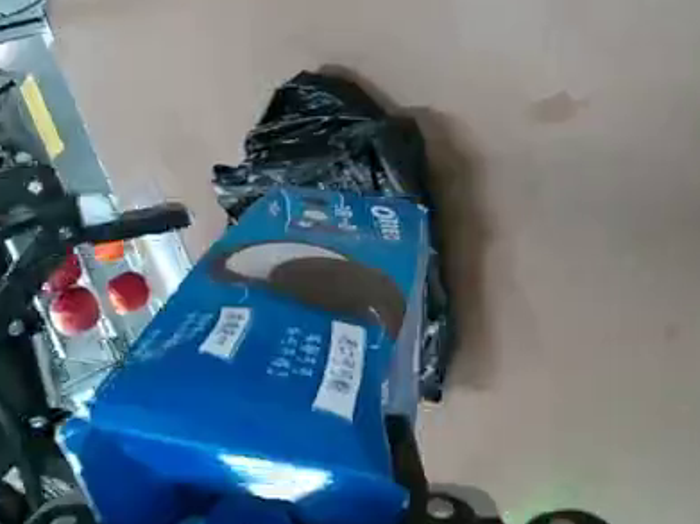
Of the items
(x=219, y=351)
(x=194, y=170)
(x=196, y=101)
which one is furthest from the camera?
(x=194, y=170)

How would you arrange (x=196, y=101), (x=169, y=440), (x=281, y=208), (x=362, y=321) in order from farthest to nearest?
(x=196, y=101) → (x=281, y=208) → (x=362, y=321) → (x=169, y=440)

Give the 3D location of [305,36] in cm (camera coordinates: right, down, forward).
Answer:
(-5.0, -25.1, 75.0)

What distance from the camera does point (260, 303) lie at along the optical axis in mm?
157

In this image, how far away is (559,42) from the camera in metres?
0.536

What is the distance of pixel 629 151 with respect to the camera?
1.753ft

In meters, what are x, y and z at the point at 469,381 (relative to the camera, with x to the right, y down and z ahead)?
(0.132, 0.132, 0.790)

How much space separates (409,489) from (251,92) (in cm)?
80.6

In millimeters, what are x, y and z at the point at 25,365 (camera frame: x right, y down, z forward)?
(-131, 42, 278)

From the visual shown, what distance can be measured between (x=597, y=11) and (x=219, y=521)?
0.495m

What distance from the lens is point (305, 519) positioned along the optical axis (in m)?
0.116

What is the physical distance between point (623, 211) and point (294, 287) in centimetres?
45.6

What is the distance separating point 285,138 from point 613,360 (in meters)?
0.401

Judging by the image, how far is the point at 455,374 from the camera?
80.3 centimetres

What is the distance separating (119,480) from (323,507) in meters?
0.034

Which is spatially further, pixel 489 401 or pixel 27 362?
pixel 489 401

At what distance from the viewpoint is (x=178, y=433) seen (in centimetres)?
11.4

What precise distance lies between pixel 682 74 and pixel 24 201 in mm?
430

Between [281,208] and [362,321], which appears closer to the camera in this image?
[362,321]

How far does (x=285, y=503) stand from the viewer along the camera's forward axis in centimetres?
11.6

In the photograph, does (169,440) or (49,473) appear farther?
(49,473)

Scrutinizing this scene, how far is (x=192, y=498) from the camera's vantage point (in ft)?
0.387

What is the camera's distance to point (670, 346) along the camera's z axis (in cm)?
58.3
